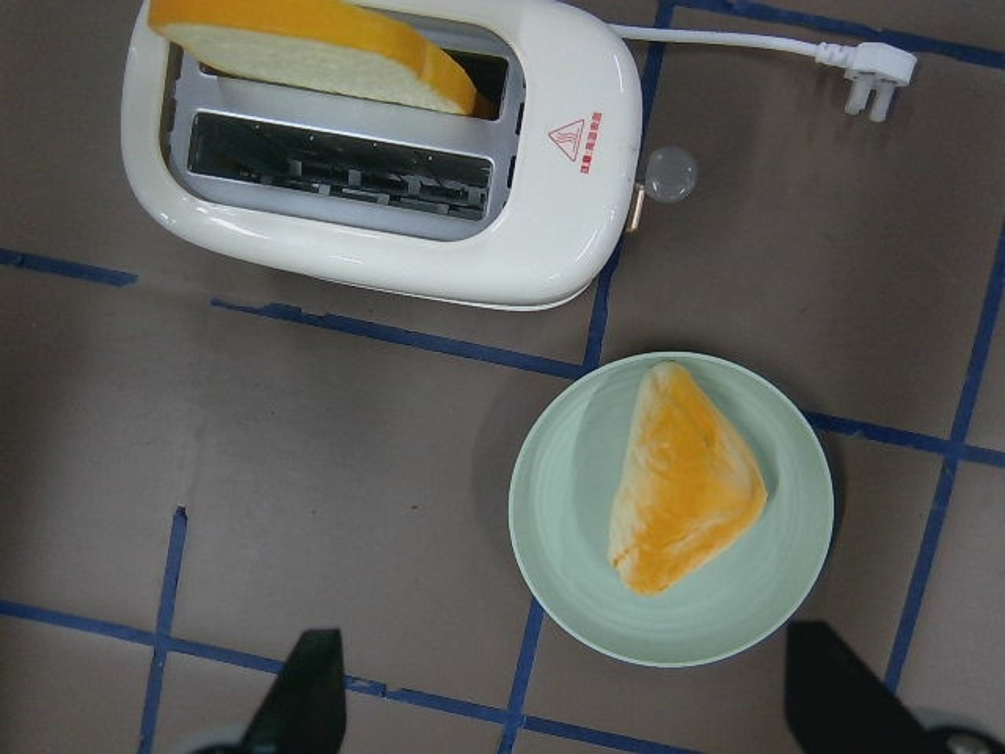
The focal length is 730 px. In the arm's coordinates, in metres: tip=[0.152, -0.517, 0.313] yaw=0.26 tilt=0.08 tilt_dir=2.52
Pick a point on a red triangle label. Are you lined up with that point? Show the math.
Red triangle label: at (567, 137)
Spot straight below the gripper: (551, 453)
Offset right in the image ≈ 0.008 m
Offset up in the image ≈ 0.153 m
Image right, in the arm's axes = (cos(yaw), sin(yaw)) = (cos(0.26), sin(0.26)) = (0.966, 0.257)
Image up, in the arm's axes = (-sin(yaw), cos(yaw)) = (-0.257, 0.966)
Move = offset right × image right + offset up × image up = 0.008 × (0.966, 0.257) + 0.153 × (-0.257, 0.966) = (-0.032, 0.150) m
Goal = tip + move = (0.152, -0.517) + (-0.032, 0.150) = (0.120, -0.367) m
Distance to move = √((-0.032)² + 0.150²) = 0.153 m
Lined up (within 0.02 m)? 0.153 ≥ 0.02, so no
